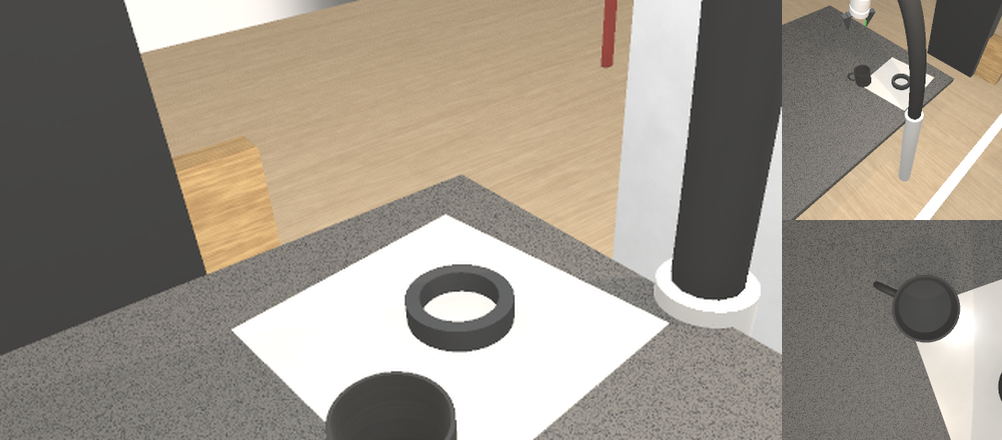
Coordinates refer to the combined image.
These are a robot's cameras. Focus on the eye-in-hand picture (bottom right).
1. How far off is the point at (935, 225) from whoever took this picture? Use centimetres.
43.7
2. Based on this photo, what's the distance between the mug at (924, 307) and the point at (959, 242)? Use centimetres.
11.2
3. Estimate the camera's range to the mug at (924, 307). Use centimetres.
44.8
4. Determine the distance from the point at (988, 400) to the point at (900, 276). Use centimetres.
23.7
